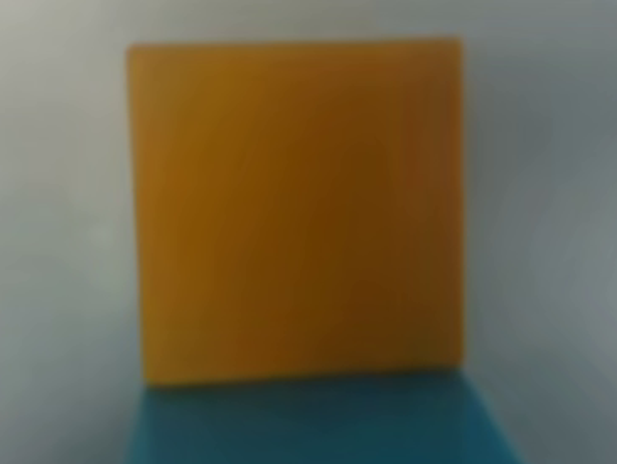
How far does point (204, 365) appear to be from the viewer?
133 millimetres

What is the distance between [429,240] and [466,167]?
0.116ft

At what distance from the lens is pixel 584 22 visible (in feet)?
0.55

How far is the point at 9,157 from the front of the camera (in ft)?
0.50

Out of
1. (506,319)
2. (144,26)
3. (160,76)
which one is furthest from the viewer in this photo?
(506,319)

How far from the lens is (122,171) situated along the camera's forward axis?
156mm

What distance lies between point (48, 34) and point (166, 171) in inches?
1.36

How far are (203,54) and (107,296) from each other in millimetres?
48

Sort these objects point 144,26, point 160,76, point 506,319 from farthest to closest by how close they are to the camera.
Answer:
point 506,319, point 144,26, point 160,76

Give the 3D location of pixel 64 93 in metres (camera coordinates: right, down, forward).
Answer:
(-0.036, -0.021, 0.152)

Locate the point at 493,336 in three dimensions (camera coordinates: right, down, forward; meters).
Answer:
(0.032, 0.018, 0.175)

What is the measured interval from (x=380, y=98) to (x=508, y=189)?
4.5 centimetres

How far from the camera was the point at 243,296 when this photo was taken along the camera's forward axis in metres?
0.13

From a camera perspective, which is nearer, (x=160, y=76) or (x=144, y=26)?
(x=160, y=76)

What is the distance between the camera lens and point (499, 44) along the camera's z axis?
16.4 centimetres

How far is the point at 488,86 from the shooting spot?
6.52 inches

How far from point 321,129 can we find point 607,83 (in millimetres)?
61

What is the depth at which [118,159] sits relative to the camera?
0.15 meters

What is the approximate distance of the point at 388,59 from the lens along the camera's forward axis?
0.435 ft

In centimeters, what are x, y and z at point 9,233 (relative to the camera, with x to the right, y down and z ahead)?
(-4.6, 0.0, 15.4)

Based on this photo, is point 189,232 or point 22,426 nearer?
point 189,232

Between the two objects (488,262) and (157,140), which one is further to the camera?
(488,262)
